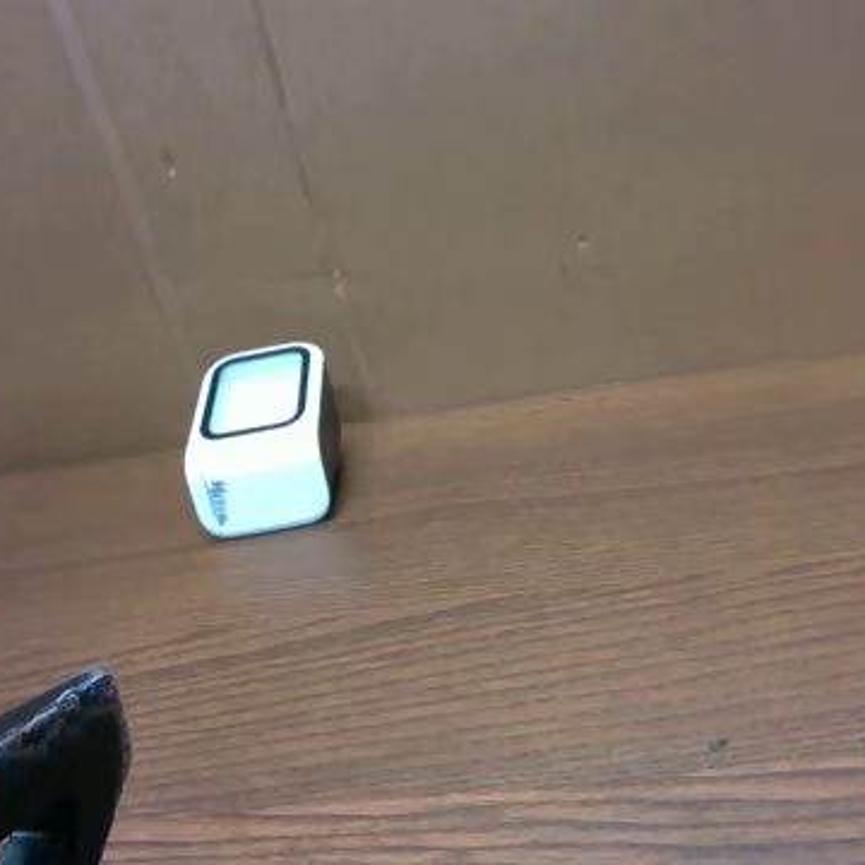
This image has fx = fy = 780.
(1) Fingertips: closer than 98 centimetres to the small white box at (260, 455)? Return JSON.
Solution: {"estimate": true}
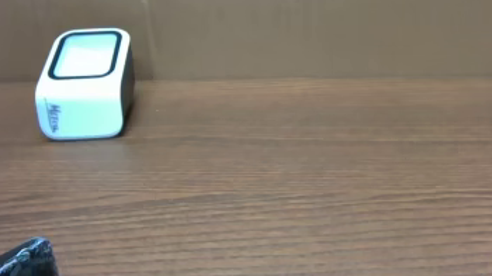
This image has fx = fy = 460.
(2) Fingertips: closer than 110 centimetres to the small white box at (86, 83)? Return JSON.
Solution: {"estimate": true}
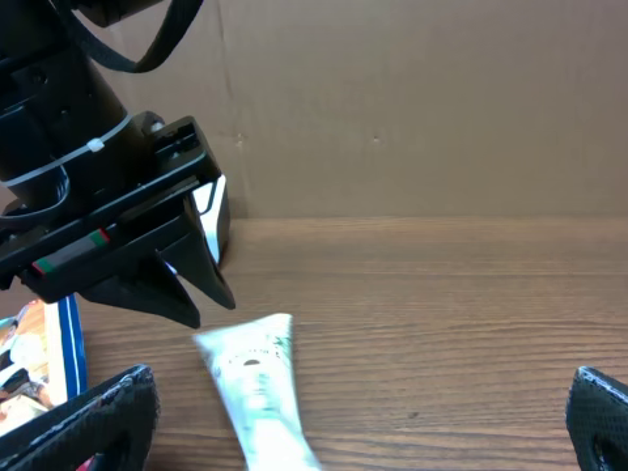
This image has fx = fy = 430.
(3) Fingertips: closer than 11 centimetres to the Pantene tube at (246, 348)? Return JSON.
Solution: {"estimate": false}
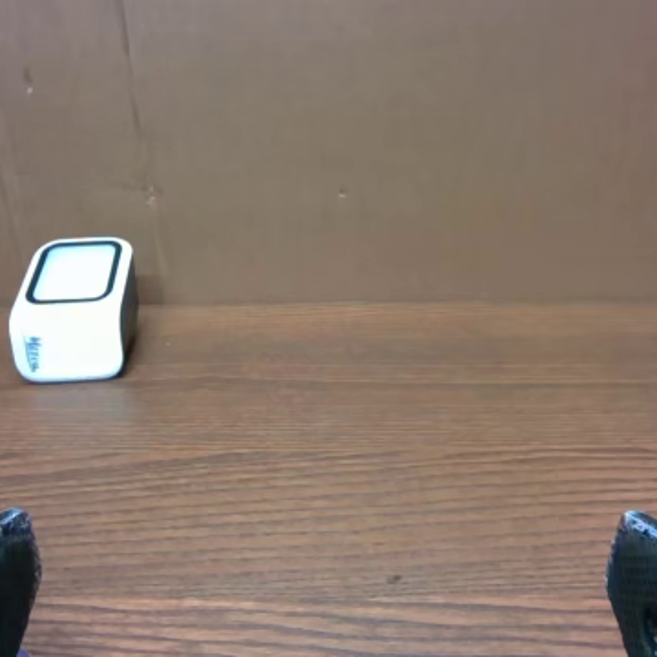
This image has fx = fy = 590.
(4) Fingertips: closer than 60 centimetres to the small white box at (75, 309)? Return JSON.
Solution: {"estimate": true}
